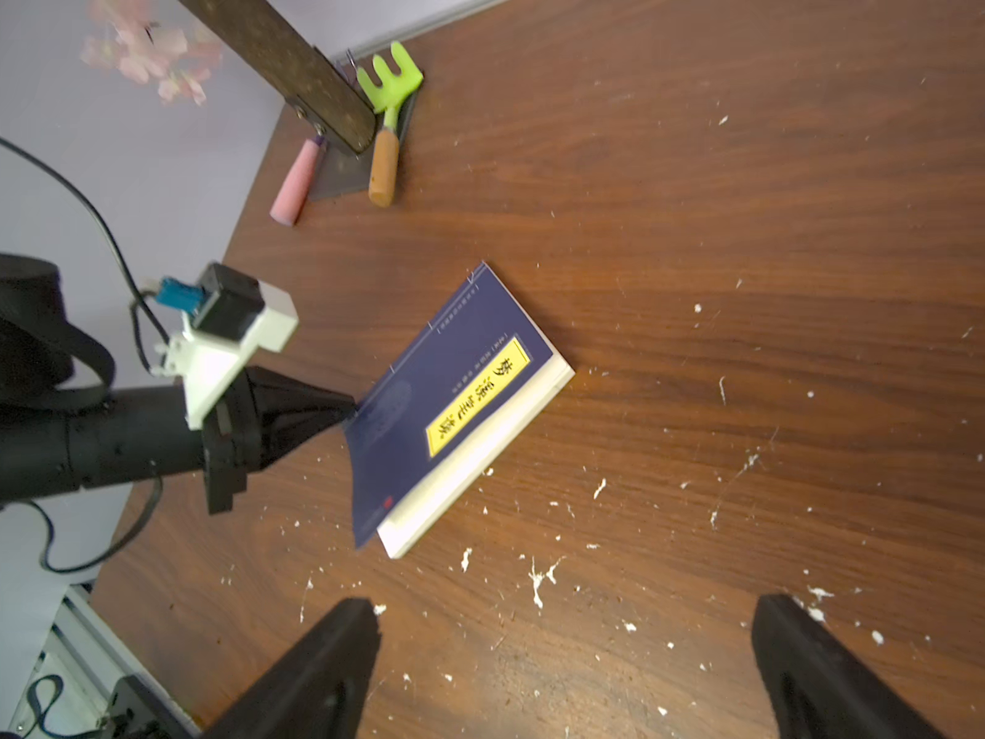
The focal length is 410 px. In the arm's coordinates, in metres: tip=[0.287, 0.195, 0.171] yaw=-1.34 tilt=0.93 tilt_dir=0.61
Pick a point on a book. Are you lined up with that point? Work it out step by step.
Book: at (454, 383)
Spot straight below the gripper: (675, 574)
Gap right in the picture: about -0.158 m
Gap up in the picture: about 0.125 m
Picture right, in the arm's axes = (cos(yaw), sin(yaw)) = (cos(-1.34), sin(-1.34)) = (0.229, -0.973)
Picture up, in the arm's axes = (-sin(yaw), cos(yaw)) = (0.973, 0.229)
Move = gap right * picture right + gap up * picture up = -0.158 * (0.229, -0.973) + 0.125 * (0.973, 0.229) = (0.085, 0.182) m
Target = tip + move = (0.287, 0.195) + (0.085, 0.182) = (0.372, 0.377) m
Length of the move = sqrt(0.085^2 + 0.182^2) = 0.201 m
Lined up (within 0.02 m)? 0.201 >= 0.02, so no
